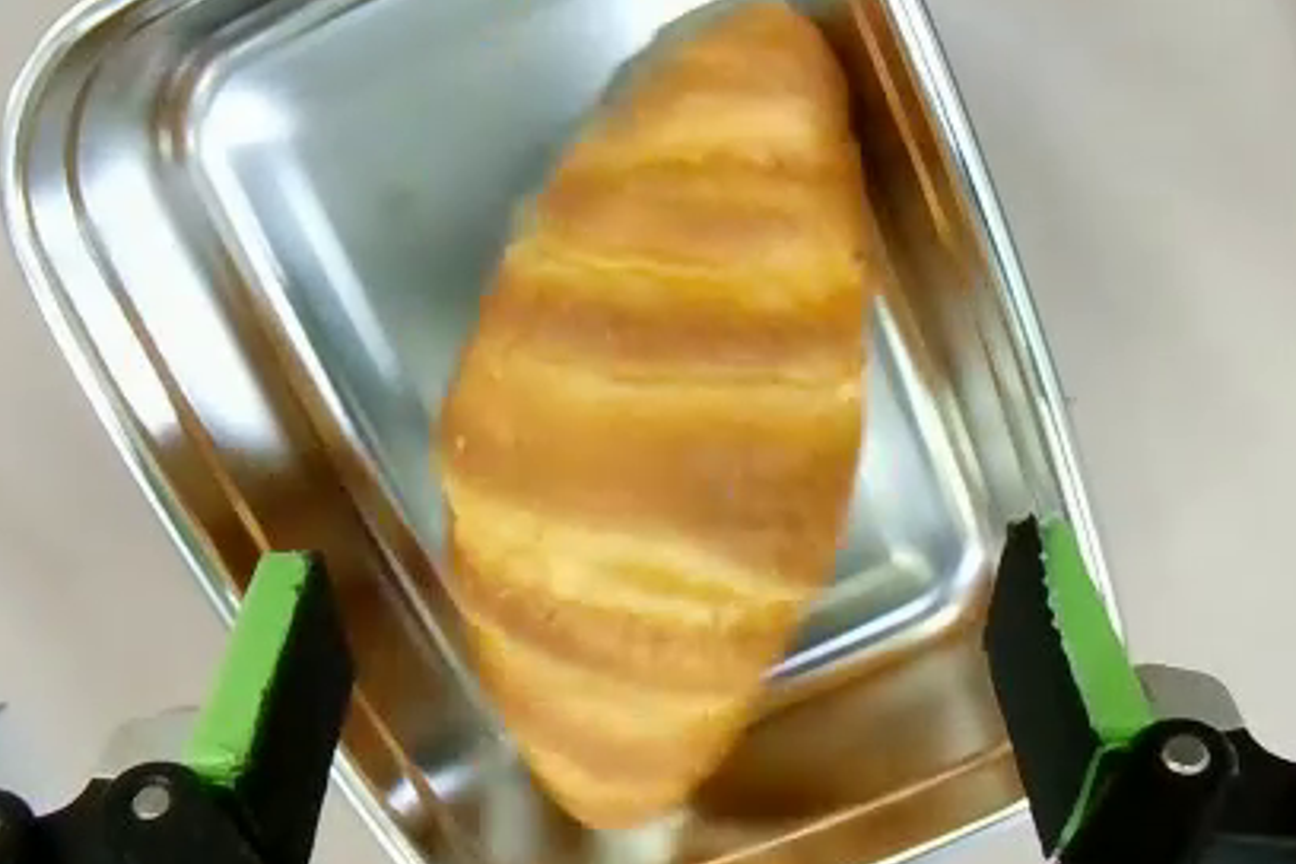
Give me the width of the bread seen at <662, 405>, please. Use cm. around 6.3 cm
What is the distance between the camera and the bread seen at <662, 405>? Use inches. around 6.5 in
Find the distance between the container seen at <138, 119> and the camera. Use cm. around 18.1 cm
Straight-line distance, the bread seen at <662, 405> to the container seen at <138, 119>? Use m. around 0.097 m
